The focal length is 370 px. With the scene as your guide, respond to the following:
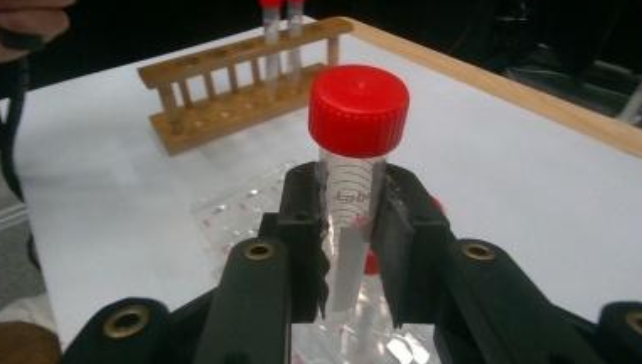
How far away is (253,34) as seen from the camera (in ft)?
2.065

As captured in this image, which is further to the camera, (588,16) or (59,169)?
(588,16)

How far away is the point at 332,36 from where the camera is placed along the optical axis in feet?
1.384

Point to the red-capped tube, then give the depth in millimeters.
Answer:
(354, 182), 71 millimeters

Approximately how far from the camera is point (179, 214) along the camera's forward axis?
319 millimetres

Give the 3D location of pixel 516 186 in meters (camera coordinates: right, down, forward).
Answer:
(0.181, 0.004, 0.344)

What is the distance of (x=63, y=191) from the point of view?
34.1 cm

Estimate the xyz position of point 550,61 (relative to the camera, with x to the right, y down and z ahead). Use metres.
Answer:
(1.192, -0.629, 1.916)

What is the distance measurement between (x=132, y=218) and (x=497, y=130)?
0.384 m

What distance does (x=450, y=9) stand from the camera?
4.829ft

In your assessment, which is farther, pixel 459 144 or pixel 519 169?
pixel 459 144

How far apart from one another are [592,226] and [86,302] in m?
0.398

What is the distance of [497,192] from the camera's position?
337mm

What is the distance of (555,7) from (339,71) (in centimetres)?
227.5

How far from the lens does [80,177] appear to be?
1.163ft

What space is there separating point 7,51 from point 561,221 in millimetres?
428

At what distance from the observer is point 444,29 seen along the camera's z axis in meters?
1.536

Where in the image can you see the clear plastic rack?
[243,214]

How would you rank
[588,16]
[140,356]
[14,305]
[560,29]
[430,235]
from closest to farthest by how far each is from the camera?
1. [140,356]
2. [430,235]
3. [14,305]
4. [588,16]
5. [560,29]
